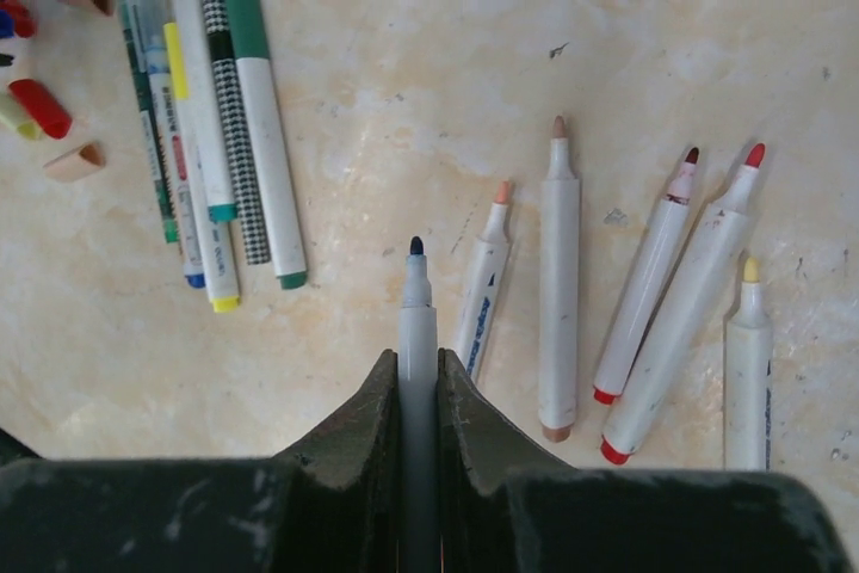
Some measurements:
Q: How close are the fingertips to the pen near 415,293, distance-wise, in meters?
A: 0.036
